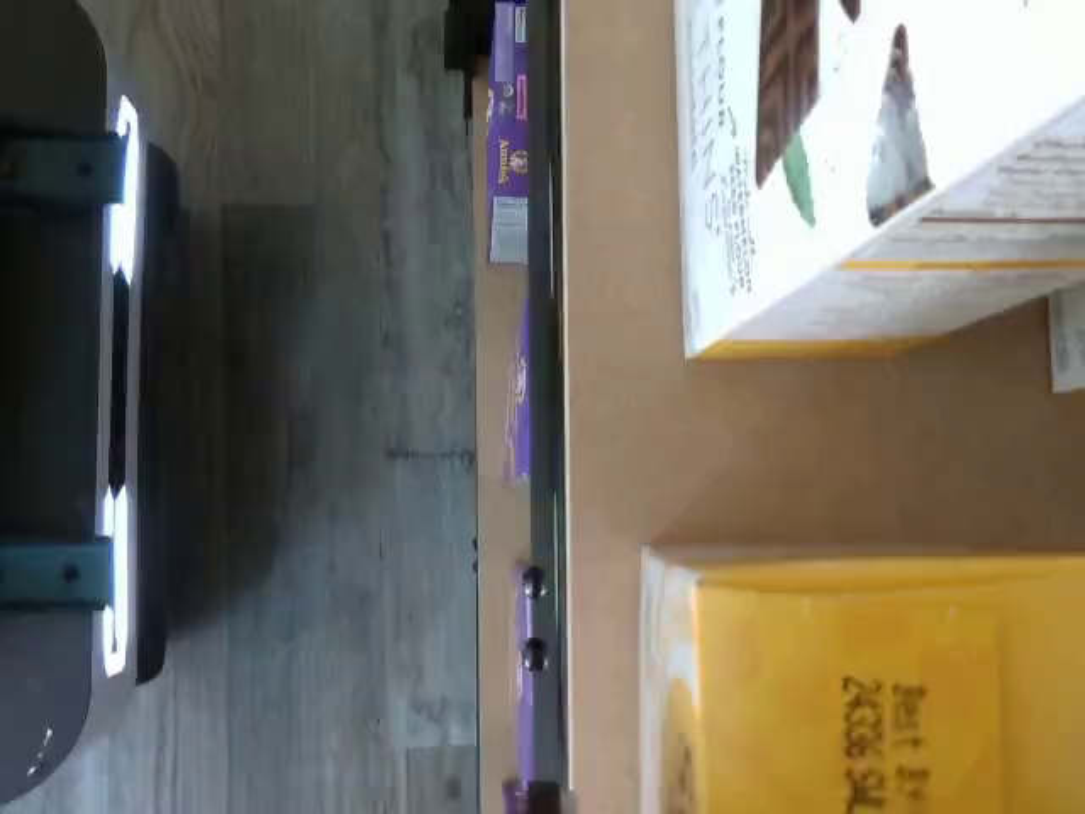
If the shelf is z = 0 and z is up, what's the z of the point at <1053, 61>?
15.5 centimeters
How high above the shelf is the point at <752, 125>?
6.7 centimeters
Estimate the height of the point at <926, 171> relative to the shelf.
12.9 centimeters
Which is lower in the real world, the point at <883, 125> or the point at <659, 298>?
the point at <659, 298>
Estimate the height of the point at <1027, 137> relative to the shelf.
14.7 centimeters
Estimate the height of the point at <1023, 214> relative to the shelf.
12.1 centimeters
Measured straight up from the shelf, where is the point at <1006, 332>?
0.0 centimeters
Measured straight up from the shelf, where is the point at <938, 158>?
13.2 centimeters
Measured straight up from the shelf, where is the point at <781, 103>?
8.3 centimeters
